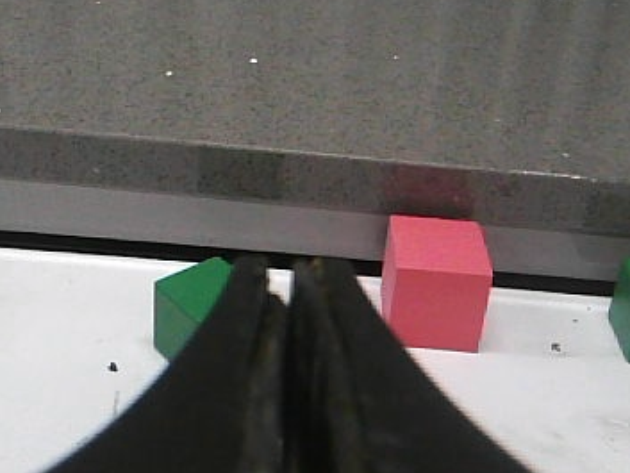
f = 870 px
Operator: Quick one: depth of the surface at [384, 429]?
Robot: around 7.7 centimetres
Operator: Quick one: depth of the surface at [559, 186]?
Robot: around 58.2 centimetres
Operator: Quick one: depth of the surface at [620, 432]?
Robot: around 52.5 centimetres
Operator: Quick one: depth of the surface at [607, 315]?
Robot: around 61.3 centimetres
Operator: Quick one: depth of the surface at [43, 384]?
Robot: around 51.2 centimetres
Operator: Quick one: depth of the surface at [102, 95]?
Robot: around 61.9 centimetres
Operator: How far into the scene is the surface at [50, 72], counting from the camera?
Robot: around 64.3 centimetres
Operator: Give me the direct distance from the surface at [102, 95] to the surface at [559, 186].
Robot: around 32.3 centimetres
